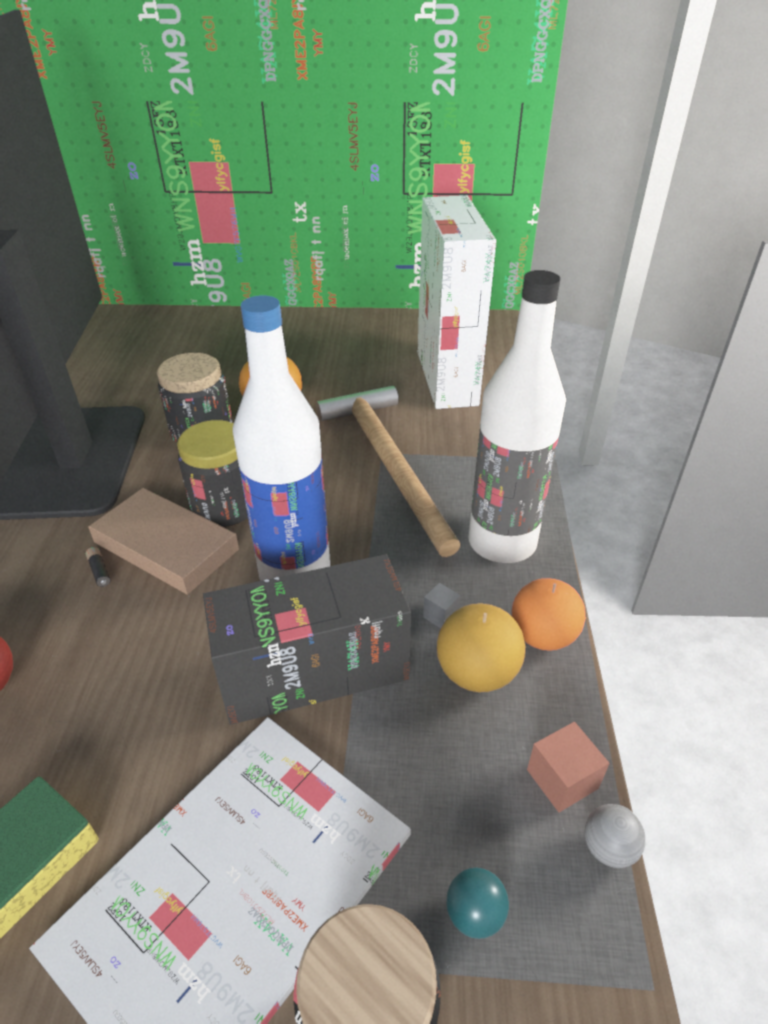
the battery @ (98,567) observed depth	73.2cm
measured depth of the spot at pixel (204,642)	67.7cm
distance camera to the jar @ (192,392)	85.5cm
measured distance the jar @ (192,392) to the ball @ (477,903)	63.6cm
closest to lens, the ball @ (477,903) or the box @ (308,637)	the ball
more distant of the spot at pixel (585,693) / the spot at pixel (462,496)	the spot at pixel (462,496)
